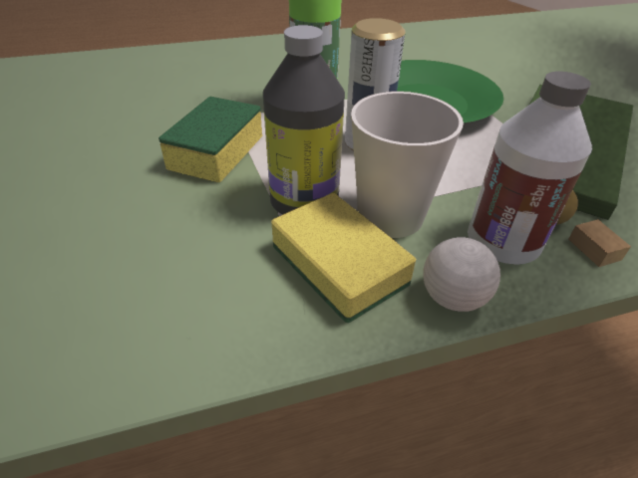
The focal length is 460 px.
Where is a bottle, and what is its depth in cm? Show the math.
Location: (532, 171)
Opposite edges: (494, 146), (574, 185)
Size in the image = √((574 - 494)² + (185 - 146)²) = 89 px
Actual size ≈ 6.6 cm
Depth = focal length × actual size / size in the image = 460 × 6.6 / 89 = 34.1 cm
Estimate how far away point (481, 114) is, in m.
0.569
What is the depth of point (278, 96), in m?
0.368
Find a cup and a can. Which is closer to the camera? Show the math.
Cup: pixel (401, 167), depth ≈ 35.9 cm
Can: pixel (373, 63), depth ≈ 45.2 cm
Depths: 35.9 < 45.2
Closer: cup
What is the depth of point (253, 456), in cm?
106.0
